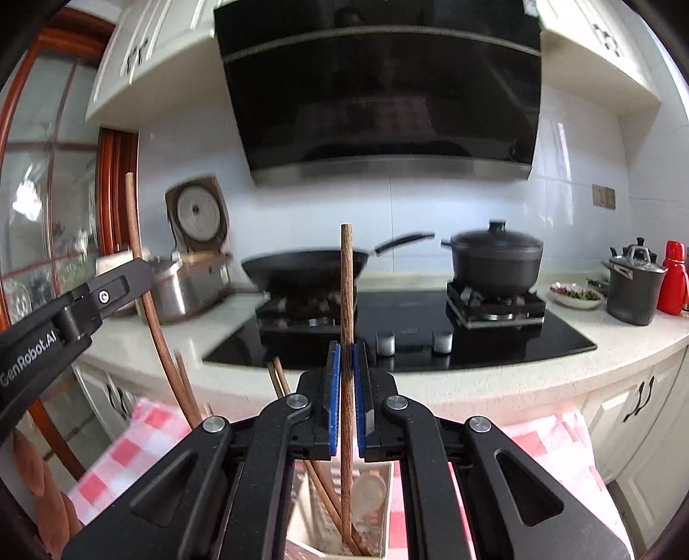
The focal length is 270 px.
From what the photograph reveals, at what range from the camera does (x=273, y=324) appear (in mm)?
583

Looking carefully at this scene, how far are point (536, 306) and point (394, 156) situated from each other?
55.3 cm

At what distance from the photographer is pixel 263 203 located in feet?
2.931

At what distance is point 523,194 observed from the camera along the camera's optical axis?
76.7 cm

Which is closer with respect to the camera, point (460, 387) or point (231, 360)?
point (460, 387)

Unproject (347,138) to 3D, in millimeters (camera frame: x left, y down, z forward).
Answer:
(-3, -413, 673)

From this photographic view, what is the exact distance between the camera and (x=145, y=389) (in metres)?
0.437

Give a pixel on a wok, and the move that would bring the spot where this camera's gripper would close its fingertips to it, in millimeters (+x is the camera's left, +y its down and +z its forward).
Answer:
(306,267), offset (77, -69, 376)

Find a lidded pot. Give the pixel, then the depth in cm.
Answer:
(495, 254), 47.7 cm

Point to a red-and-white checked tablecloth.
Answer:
(129, 448)

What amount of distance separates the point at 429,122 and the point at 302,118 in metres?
0.352

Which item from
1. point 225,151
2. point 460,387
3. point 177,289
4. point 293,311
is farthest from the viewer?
point 225,151

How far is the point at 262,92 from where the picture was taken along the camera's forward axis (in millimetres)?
571

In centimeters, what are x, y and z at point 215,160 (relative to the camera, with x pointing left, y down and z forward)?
(51.0, -48.7, 86.7)

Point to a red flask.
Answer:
(674,276)

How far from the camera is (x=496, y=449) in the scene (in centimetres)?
5.4

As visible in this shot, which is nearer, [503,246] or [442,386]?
[442,386]

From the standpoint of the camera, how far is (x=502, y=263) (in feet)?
1.560

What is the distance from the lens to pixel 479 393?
324 millimetres

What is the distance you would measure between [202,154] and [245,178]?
25.2cm

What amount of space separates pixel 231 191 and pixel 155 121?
25.05 inches
